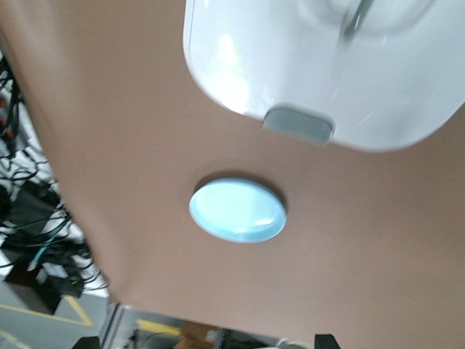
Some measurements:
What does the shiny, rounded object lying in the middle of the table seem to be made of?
Smooth plastic or glazed ceramic

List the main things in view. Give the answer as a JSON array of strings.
["tabletop", "pale blue oval dish-like object", "white rounded object with a grey tab", "tangled cables", "dark boxy equipment", "floor with yellow lines"]

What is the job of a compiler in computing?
A compiler translates source code into another form, usually machine code, that a computer can run.

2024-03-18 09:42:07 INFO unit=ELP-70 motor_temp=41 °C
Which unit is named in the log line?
ELP-70

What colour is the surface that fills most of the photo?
Brown

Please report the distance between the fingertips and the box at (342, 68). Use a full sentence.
The separation between the fingertips and the box at (342, 68) measures 23.4 centimeters.

